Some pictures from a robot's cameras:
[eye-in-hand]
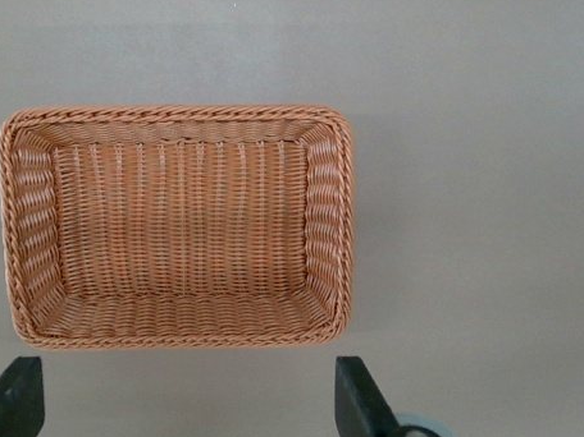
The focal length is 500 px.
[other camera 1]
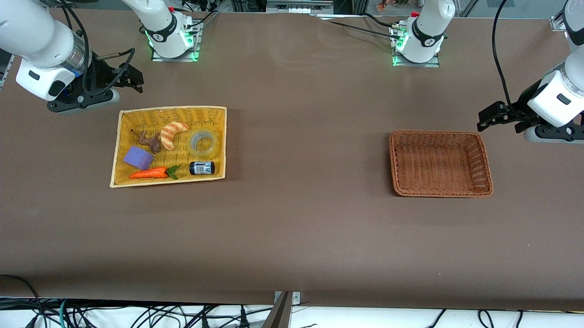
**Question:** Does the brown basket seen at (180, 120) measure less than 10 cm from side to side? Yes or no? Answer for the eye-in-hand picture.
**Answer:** no

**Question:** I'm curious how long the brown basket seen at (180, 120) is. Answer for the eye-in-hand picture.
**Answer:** about 33.9 cm

